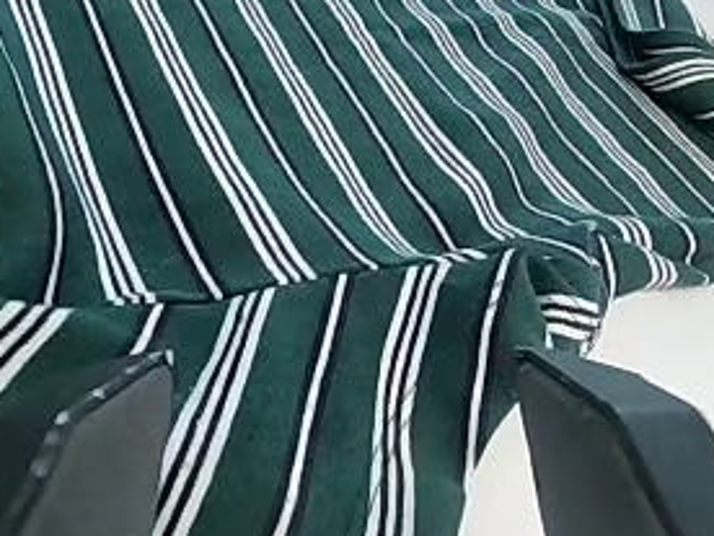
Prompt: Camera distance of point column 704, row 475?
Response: 2.6 inches

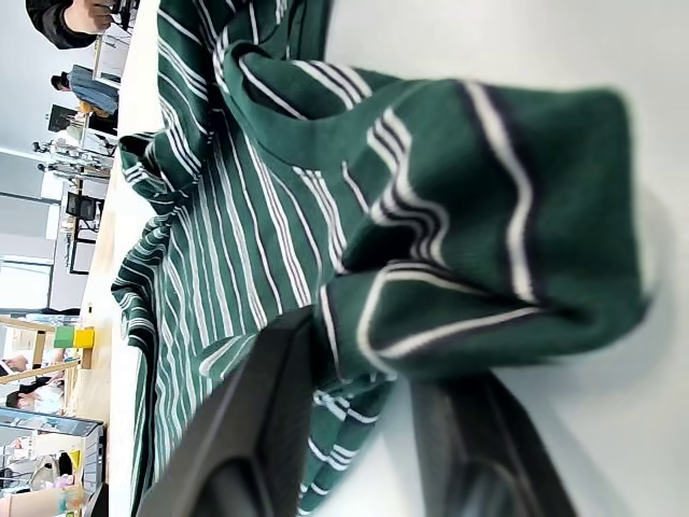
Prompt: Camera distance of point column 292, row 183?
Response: 5.2 inches

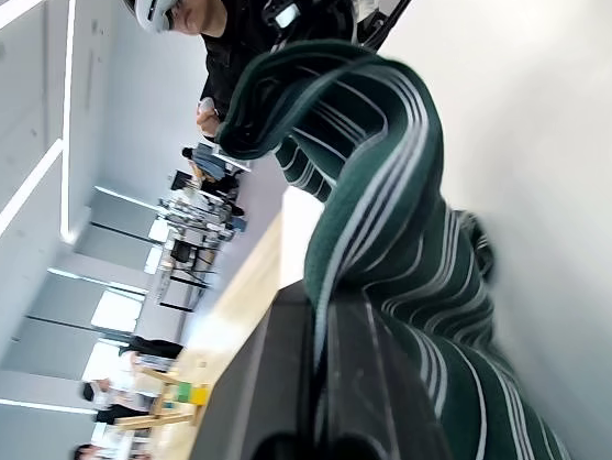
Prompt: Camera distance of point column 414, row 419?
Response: 2.1 inches

